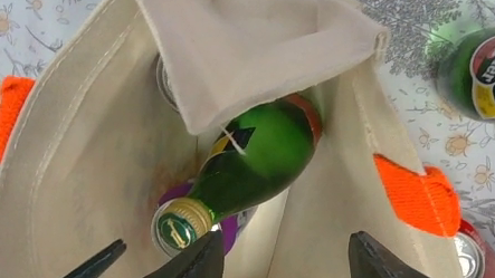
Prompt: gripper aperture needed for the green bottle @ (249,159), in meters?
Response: 0.05 m

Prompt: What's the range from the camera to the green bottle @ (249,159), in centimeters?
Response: 29 cm

